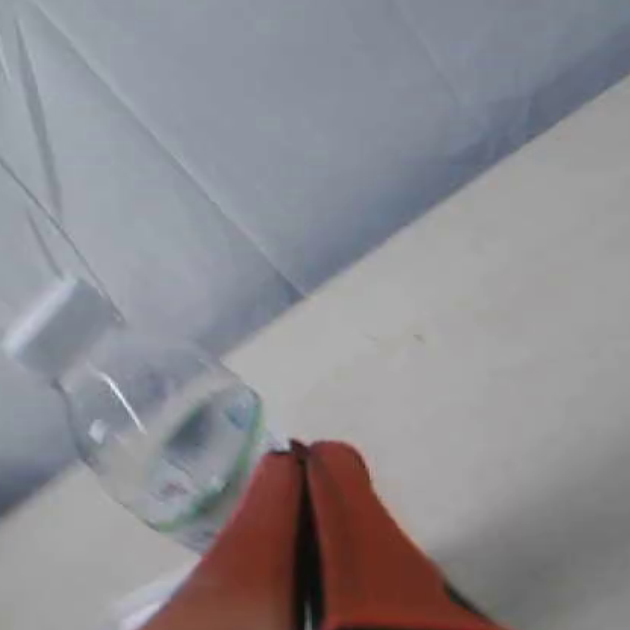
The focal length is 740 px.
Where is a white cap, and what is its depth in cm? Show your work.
Location: (53, 333)
Edge pixels: (20, 362), (99, 292)
Size in the image = √((99 - 20)² + (362 - 292)²) = 106 px
Actual size ≈ 3.8 cm
Depth = focal length × actual size / size in the image = 740 × 3.8 / 106 = 26.5 cm
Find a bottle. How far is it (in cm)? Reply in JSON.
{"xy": [171, 433], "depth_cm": 28.8}
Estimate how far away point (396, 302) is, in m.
0.60
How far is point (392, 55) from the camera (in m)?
0.65
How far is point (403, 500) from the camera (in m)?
0.42
